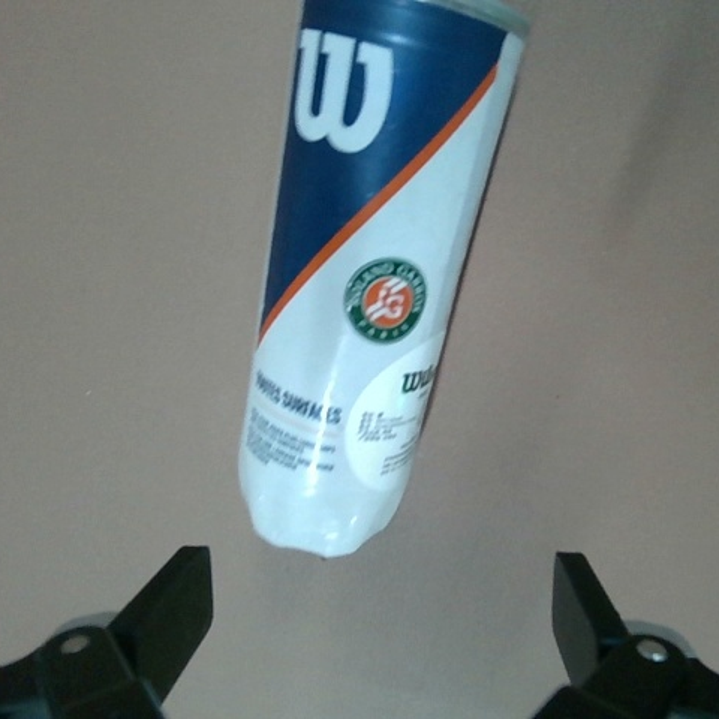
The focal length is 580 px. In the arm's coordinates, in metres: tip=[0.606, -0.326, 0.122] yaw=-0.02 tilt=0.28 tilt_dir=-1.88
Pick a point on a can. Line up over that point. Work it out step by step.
Can: pixel (403, 83)
Spot straight below the gripper: (408, 456)
Offset right in the image ≈ 0.004 m
Offset up in the image ≈ 0.134 m
Image right, in the arm's axes = (cos(yaw), sin(yaw)) = (cos(-0.02), sin(-0.02)) = (1.000, -0.020)
Image up, in the arm's axes = (-sin(yaw), cos(yaw)) = (0.020, 1.000)
Move = offset right × image right + offset up × image up = 0.004 × (1.000, -0.020) + 0.134 × (0.020, 1.000) = (0.007, 0.134) m
Goal = tip + move = (0.606, -0.326) + (0.007, 0.134) = (0.613, -0.192) m
Distance to move = √(0.007² + 0.134²) = 0.134 m
Lined up before moving (within 0.02 m)? 0.134 ≥ 0.02, so no
